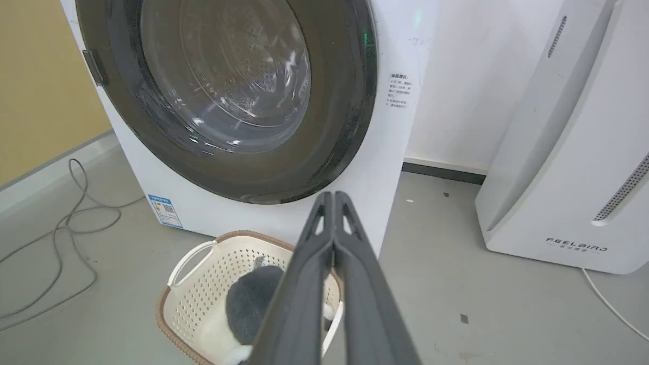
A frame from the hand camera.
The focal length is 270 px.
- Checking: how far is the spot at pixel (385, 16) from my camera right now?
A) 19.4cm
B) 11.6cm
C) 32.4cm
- C) 32.4cm
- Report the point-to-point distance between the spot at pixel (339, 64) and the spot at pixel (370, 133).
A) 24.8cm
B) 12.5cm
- B) 12.5cm
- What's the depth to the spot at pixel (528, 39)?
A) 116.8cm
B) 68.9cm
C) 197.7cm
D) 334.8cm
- B) 68.9cm
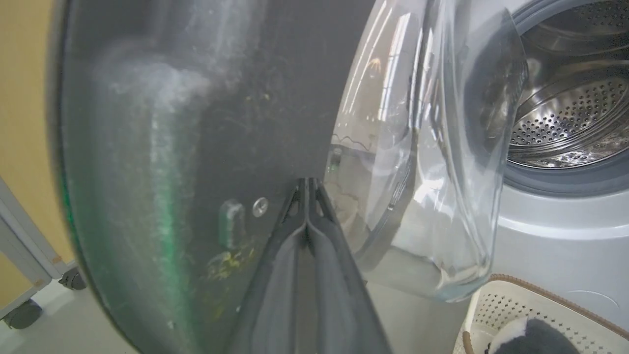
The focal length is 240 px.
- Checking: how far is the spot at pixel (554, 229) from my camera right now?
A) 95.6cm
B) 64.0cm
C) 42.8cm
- C) 42.8cm
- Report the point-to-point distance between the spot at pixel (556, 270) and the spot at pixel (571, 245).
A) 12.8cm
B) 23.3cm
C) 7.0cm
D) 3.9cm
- C) 7.0cm
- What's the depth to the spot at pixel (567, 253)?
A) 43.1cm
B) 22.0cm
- A) 43.1cm
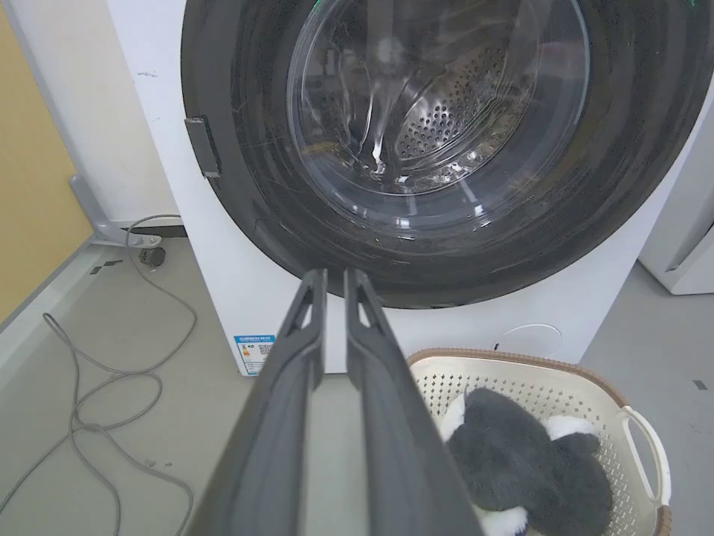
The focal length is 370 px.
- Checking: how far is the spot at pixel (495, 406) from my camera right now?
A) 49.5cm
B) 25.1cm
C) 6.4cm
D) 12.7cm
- A) 49.5cm
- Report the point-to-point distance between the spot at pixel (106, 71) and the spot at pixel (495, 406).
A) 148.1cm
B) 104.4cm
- B) 104.4cm
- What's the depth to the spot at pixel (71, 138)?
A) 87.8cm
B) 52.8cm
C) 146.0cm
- A) 87.8cm
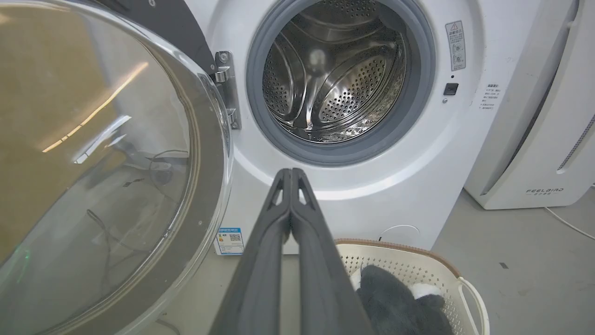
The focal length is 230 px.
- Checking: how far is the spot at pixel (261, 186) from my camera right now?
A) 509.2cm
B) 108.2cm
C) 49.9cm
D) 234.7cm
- C) 49.9cm
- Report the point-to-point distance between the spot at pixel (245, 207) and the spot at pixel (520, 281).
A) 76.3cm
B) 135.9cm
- A) 76.3cm
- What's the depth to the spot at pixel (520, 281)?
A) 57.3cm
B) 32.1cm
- A) 57.3cm
